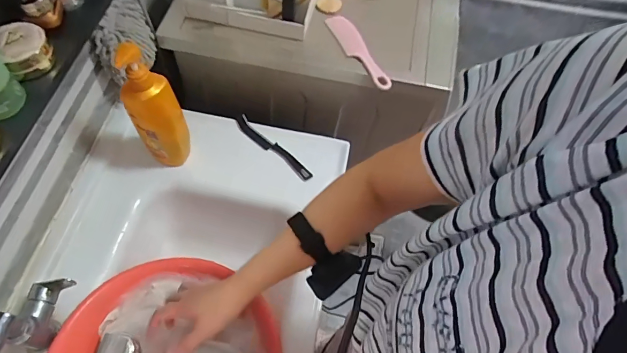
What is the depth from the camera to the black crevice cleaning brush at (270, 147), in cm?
77.8
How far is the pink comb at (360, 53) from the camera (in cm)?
71.8
